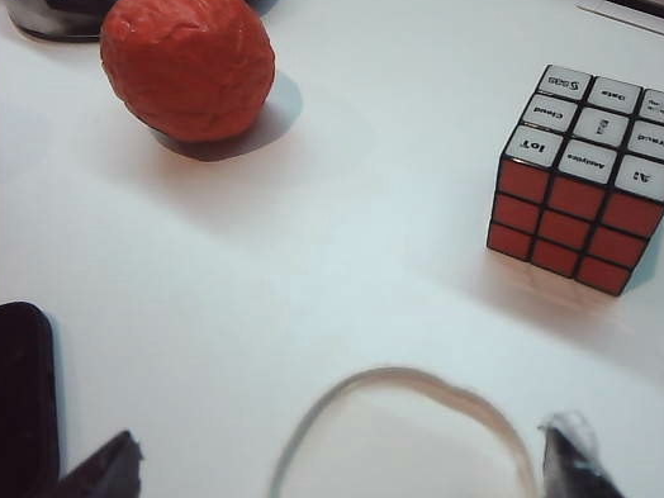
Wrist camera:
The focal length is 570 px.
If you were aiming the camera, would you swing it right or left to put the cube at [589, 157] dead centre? right
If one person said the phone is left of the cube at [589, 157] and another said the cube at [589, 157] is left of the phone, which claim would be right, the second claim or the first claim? the first claim
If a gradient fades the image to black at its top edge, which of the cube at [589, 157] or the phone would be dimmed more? the cube
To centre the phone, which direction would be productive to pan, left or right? left
